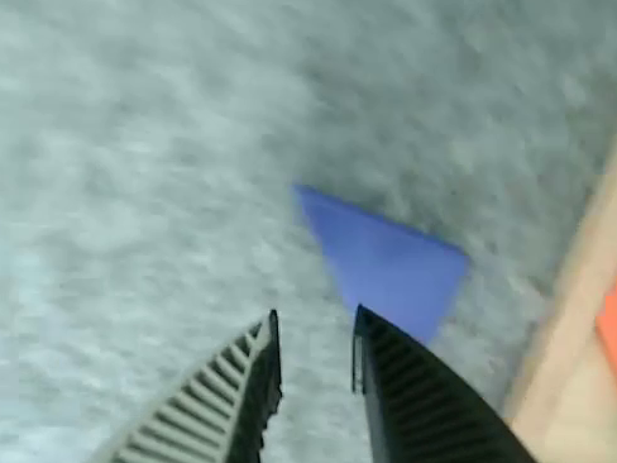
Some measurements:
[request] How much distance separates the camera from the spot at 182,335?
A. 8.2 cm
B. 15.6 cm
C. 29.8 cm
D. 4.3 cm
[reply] B
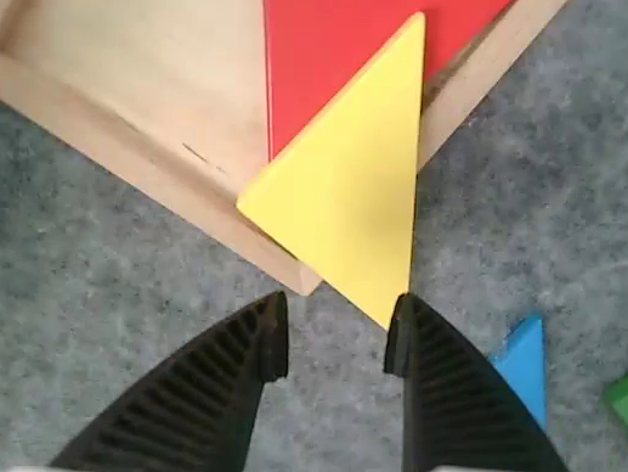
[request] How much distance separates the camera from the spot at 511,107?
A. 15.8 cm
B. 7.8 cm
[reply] A
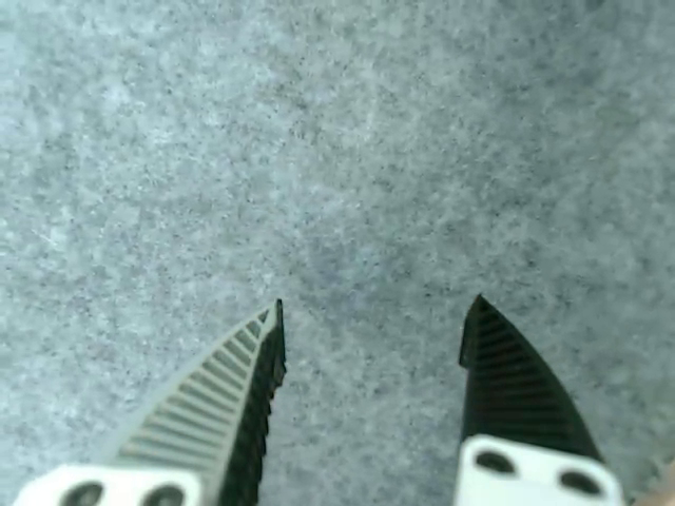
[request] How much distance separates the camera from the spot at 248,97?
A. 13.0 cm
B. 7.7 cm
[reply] A
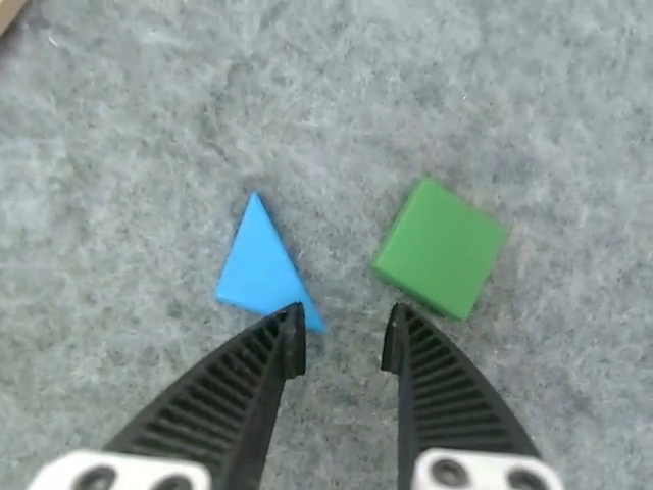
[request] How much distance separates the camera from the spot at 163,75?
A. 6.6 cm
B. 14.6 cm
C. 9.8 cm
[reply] B
